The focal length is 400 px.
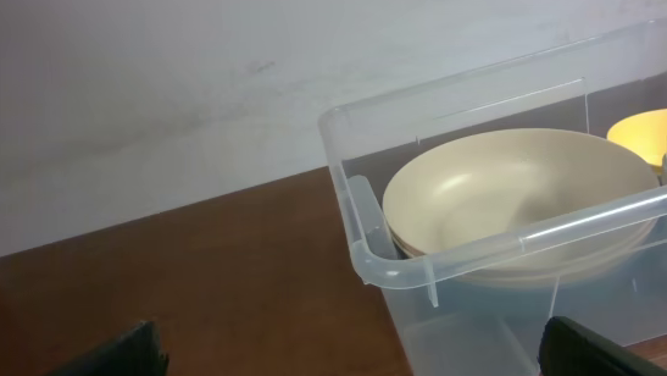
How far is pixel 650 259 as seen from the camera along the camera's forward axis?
20.8 centimetres

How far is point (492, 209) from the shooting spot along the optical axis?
1.207ft

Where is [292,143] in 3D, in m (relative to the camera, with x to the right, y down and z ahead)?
(-0.062, -0.067, 0.609)

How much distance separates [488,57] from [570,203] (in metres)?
0.321

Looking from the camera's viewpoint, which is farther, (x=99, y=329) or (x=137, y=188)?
(x=137, y=188)

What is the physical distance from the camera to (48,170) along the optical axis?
1.923 feet

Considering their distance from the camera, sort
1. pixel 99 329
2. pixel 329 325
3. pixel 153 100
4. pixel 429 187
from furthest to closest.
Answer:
pixel 153 100 → pixel 99 329 → pixel 429 187 → pixel 329 325

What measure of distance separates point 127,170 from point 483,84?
0.503 m

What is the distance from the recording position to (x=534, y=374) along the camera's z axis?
0.808ft

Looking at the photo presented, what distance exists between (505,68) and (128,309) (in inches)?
18.69

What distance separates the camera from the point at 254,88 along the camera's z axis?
0.568 meters

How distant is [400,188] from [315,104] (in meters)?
0.269

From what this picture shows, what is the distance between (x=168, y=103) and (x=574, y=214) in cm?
53.2

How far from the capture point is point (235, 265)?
45.4cm

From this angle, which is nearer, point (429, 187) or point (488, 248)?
point (488, 248)

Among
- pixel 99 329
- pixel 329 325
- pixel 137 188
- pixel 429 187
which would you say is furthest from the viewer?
pixel 137 188

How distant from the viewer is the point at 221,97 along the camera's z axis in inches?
22.35

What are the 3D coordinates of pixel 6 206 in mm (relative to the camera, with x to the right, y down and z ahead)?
(-477, 28, 602)

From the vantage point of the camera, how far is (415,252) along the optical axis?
28.7 centimetres

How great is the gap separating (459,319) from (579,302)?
10.1cm

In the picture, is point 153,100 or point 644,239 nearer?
point 644,239

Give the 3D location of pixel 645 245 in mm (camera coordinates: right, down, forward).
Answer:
(164, 30, 196)

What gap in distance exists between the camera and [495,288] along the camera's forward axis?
0.650 feet
